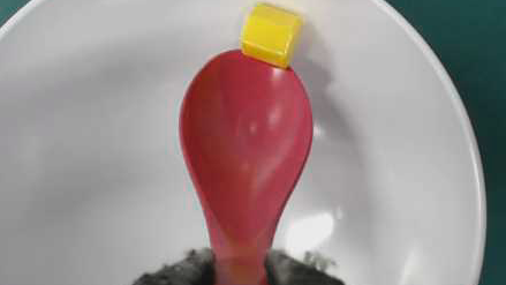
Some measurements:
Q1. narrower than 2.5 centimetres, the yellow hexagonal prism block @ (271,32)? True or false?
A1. true

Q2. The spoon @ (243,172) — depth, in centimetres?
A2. 18.4 centimetres

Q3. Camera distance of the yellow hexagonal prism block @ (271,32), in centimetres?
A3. 19.8 centimetres

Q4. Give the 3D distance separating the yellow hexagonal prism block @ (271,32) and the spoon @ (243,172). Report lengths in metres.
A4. 0.041 metres

